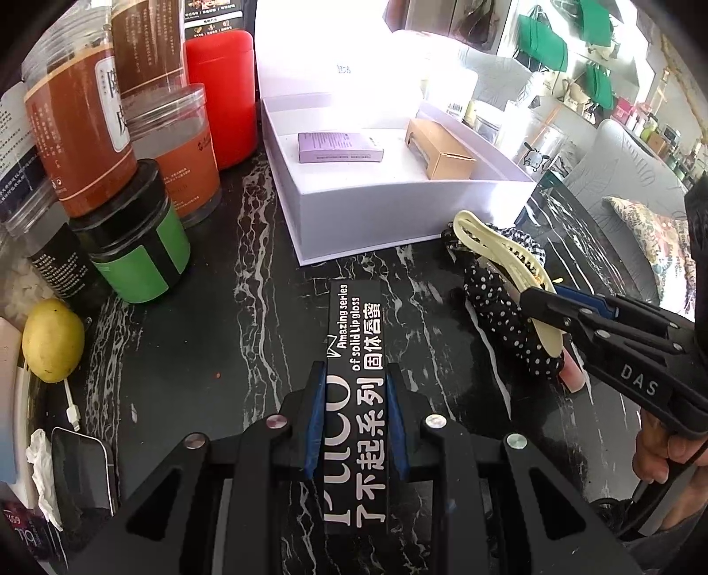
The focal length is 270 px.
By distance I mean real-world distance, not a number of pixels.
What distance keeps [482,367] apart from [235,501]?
157mm

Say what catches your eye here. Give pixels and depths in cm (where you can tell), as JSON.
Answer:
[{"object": "lemon", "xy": [53, 339]}, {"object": "long black lip gloss box", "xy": [356, 354], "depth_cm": 11.4}, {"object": "red canister", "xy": [221, 89], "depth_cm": 16.9}]

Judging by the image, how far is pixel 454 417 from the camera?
0.138 m

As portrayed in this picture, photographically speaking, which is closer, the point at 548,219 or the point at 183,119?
the point at 183,119

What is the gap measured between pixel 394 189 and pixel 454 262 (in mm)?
81

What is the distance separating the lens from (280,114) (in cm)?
26.6

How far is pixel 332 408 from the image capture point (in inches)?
4.03

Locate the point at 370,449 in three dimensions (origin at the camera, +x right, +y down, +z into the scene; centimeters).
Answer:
(0.7, 5.7, 9.3)

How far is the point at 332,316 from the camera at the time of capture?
124 mm

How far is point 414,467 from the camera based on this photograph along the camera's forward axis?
0.065 metres

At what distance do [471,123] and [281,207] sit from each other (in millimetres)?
466

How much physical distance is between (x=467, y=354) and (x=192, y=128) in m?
0.248

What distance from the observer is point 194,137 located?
0.485 feet

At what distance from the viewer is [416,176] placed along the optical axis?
0.858 feet

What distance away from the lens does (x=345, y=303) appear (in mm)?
127

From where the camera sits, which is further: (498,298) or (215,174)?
(215,174)

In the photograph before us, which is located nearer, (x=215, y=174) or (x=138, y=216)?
(x=138, y=216)

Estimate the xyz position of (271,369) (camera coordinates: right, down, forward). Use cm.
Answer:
(-4.5, 3.9, 14.4)
